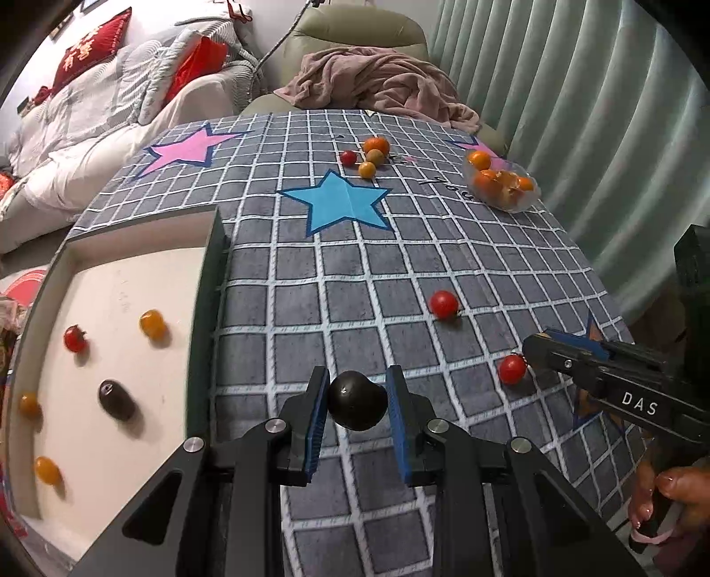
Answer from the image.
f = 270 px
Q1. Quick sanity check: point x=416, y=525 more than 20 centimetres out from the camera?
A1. no

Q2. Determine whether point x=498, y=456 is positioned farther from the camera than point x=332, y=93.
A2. no

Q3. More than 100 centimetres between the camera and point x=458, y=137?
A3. no

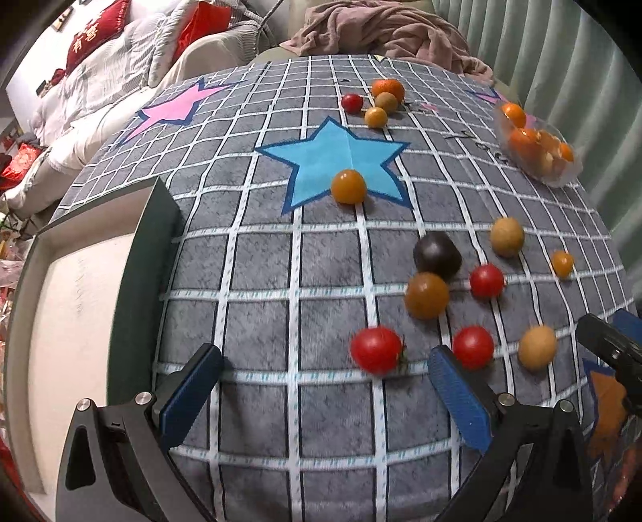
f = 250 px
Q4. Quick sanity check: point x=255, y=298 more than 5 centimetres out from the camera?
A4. yes

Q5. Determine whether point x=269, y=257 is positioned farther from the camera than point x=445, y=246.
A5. yes

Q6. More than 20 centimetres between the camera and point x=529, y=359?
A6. no

